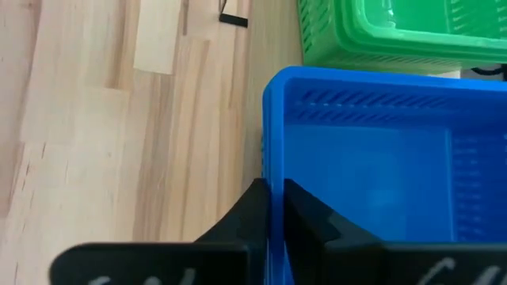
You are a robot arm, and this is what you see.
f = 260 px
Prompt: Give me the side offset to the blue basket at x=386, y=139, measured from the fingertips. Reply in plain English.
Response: Should be 8.1 cm right.

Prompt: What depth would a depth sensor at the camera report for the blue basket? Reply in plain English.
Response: 17.5 cm.

